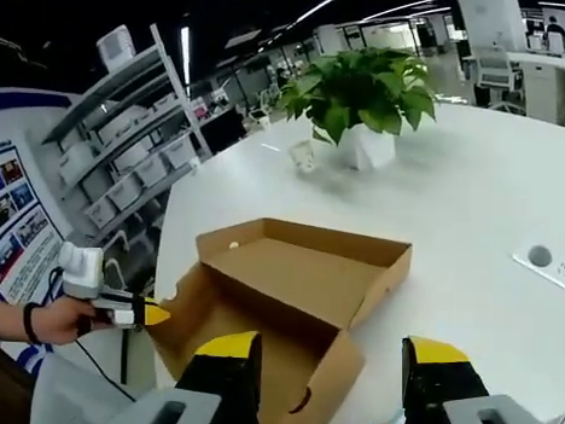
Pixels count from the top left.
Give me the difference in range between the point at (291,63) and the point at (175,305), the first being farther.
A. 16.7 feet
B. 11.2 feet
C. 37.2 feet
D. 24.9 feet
A

